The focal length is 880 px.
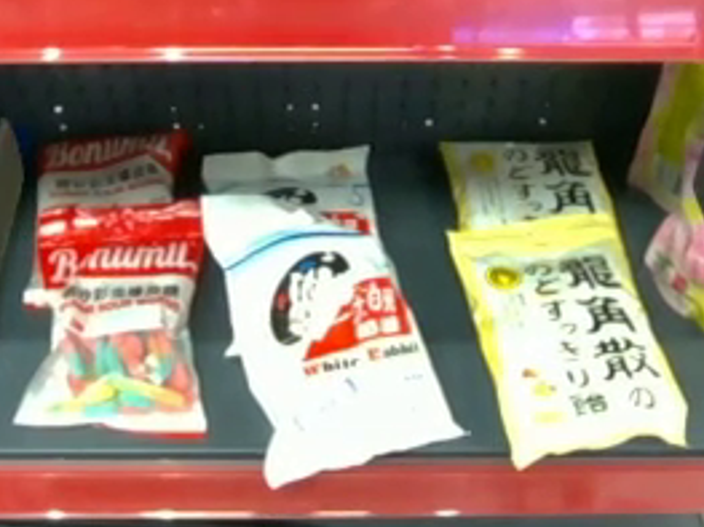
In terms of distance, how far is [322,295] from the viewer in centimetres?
59.4

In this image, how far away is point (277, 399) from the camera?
0.579 m

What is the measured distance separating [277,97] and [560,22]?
43.6cm

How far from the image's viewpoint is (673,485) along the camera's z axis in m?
0.612

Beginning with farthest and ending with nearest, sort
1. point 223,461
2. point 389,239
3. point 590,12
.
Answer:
point 389,239 > point 223,461 > point 590,12

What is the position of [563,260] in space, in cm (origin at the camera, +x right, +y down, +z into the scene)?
(15.6, -0.3, 66.1)

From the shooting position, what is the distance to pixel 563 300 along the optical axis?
2.094ft

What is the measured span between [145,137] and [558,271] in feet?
1.116

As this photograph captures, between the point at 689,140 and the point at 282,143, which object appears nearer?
the point at 689,140

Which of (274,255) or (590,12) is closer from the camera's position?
(590,12)

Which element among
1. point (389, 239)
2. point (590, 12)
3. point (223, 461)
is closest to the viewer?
point (590, 12)

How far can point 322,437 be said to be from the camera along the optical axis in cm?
56.1

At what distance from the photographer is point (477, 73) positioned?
685 millimetres

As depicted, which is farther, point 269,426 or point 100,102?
point 100,102

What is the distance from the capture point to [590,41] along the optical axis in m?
0.283

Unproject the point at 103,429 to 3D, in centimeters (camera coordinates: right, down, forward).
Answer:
(-16.4, 10.9, 57.7)

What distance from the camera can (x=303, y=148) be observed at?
2.423 ft

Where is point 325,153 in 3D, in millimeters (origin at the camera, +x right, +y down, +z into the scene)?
(-22, -89, 707)

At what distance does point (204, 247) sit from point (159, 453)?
0.535 ft

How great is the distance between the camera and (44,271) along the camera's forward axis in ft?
2.045

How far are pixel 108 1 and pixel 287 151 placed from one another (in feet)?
1.559

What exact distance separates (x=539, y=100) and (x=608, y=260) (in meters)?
0.143
